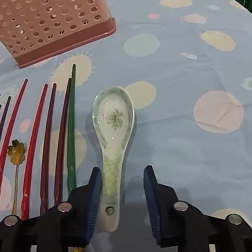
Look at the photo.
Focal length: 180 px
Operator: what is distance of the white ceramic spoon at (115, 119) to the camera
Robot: 158mm
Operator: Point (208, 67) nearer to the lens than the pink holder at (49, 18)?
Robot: yes
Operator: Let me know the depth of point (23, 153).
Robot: 172mm
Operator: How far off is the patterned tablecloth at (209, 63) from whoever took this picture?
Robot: 178mm
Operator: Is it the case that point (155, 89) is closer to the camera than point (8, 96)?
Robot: yes
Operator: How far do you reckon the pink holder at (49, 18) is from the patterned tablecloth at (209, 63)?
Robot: 217mm
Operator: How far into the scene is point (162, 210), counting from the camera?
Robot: 77mm
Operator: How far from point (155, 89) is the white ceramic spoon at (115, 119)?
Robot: 51mm
